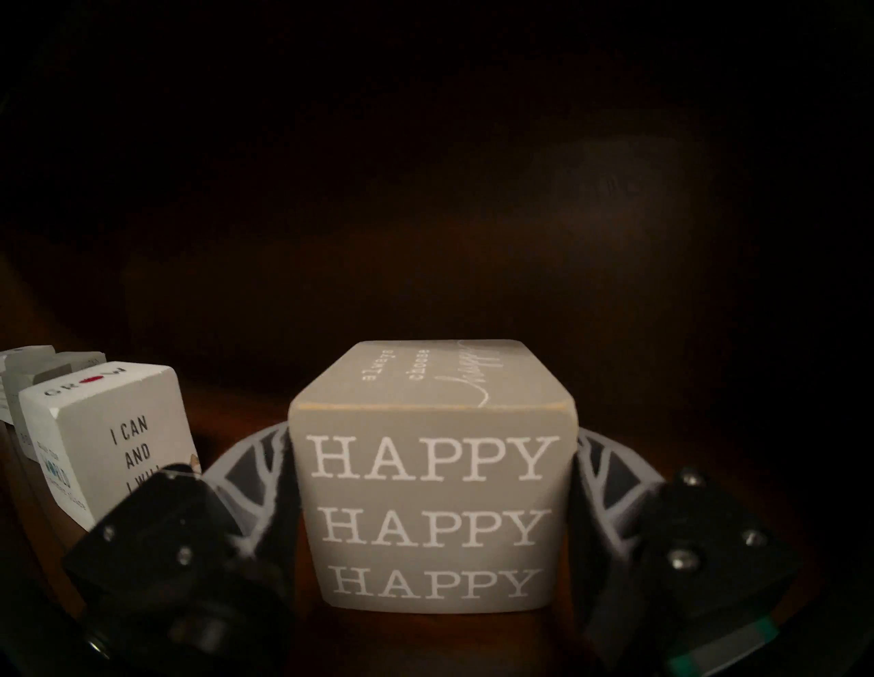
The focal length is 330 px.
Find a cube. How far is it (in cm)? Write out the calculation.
Pixel: (435, 450)
Opposite edges: (298, 477), (569, 476)
Size in the image = √((569 − 298)² + (477 − 476)²) = 271 px
True size ≈ 7.4 cm
Depth = focal length × true size ÷ size in the image = 330 × 7.4 ÷ 271 = 9.0 cm
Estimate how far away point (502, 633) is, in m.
0.09
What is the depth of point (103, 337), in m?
0.49
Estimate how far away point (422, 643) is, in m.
0.09
